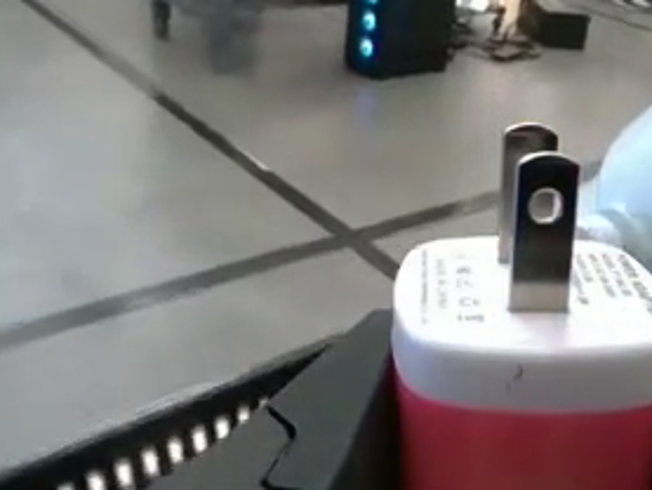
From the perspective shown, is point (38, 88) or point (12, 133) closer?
point (12, 133)

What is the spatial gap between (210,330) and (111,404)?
29.6 cm

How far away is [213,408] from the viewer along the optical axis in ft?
0.726

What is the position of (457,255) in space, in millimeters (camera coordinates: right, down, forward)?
(17, 1, 96)

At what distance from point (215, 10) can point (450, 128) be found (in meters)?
1.108

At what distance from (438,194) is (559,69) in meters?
1.778

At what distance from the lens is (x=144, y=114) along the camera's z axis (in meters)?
2.930

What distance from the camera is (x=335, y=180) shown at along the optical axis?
2.551 metres

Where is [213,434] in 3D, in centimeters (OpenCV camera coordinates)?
(-3.0, 5.3, 22.2)

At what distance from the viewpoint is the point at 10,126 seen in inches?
108.18

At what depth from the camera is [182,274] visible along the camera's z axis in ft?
6.590

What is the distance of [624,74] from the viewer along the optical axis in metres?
3.923

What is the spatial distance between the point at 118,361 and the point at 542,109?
2322mm

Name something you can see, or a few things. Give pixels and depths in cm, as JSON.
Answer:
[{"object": "prongs", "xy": [530, 220], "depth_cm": 7.9}]

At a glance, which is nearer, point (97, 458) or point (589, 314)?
point (589, 314)

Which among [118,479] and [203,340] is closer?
[118,479]

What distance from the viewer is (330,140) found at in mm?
2858

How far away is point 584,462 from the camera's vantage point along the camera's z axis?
77mm
